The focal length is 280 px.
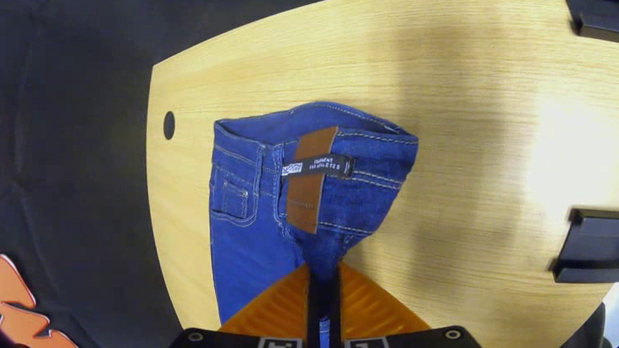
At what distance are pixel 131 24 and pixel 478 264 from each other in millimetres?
760

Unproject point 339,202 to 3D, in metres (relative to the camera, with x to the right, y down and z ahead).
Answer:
(0.015, 0.017, 0.137)

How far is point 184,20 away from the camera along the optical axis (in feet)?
1.672

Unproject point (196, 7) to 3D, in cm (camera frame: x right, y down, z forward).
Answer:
(-27.8, -44.2, 49.5)

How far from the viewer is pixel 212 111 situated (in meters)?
0.372

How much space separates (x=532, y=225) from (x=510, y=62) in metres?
0.132

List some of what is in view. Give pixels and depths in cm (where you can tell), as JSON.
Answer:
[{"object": "black cloth wall", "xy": [71, 94]}, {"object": "blue jeans", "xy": [262, 212], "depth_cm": 29.1}, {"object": "pale wooden table", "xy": [494, 94], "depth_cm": 15.1}]

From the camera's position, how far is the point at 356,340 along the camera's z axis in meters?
0.069

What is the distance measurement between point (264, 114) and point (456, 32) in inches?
8.64

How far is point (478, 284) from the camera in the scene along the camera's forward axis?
0.551ft

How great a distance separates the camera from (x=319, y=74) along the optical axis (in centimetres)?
24.5

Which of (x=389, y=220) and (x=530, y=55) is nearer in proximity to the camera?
(x=530, y=55)

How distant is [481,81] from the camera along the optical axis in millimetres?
155

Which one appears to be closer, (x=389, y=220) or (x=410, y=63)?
(x=410, y=63)

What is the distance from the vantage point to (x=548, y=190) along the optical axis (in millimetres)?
133

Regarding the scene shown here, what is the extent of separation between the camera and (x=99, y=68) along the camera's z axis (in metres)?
0.421

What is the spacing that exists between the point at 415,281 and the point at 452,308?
0.046m

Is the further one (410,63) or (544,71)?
(410,63)
